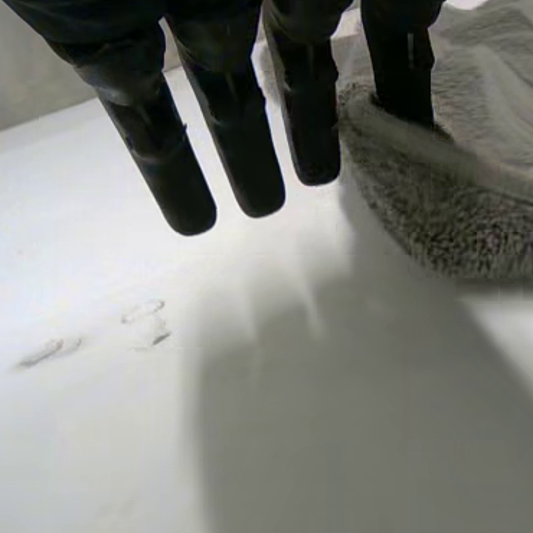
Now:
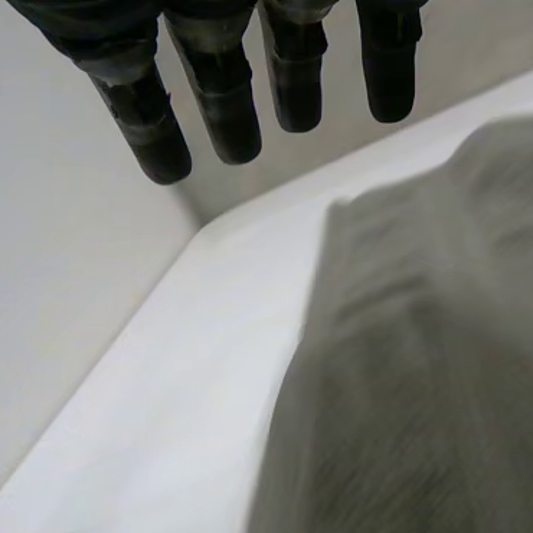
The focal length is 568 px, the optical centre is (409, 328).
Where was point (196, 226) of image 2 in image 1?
out of view
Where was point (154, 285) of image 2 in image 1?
out of view
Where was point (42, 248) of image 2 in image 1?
out of view
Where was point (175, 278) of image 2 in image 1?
out of view
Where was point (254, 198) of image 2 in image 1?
out of view
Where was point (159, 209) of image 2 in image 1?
out of view
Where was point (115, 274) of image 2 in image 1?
out of view
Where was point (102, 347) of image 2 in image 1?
out of view
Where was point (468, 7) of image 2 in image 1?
out of view
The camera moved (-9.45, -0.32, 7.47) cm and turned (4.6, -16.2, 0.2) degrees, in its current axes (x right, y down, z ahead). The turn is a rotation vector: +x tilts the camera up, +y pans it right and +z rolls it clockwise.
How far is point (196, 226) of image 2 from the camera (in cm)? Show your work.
In image 1: out of view, so can't triangulate
Depth ≈ 69.9 cm
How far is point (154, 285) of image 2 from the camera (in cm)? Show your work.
In image 1: out of view, so can't triangulate
Depth ≈ 54.1 cm
